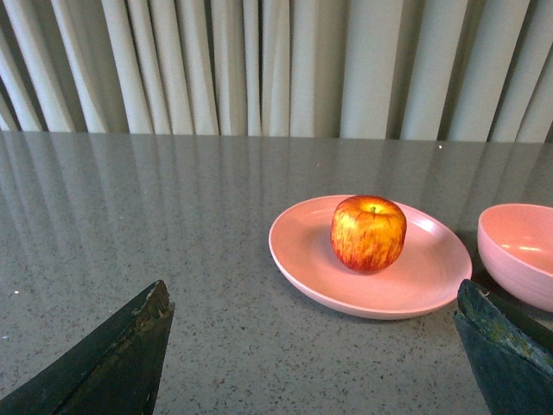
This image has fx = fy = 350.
Could you tell me whether the apple at (x=369, y=224) would fit into a gap 20 cm wide? (Y/N)

Y.

